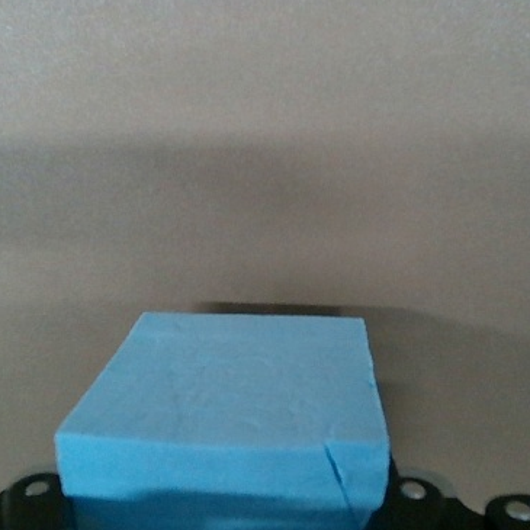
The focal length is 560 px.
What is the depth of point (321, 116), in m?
0.154
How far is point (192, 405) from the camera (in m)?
0.114
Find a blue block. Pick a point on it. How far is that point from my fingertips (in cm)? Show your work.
Where the fingertips would meet: at (245, 457), depth ≈ 16.4 cm
Blue block: at (222, 455), depth ≈ 10.3 cm
Forward = object depth - fingertip depth = 10.3 - 16.4 = -6.1 cm
Right of the fingertips ≈ 0.0 cm
Down from the fingertips ≈ -2.4 cm
Distance = √(forward² + right² + down²) = √((-6.1)² + 0.0² + (-2.4)²) = 6.6 cm
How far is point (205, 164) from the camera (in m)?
0.161
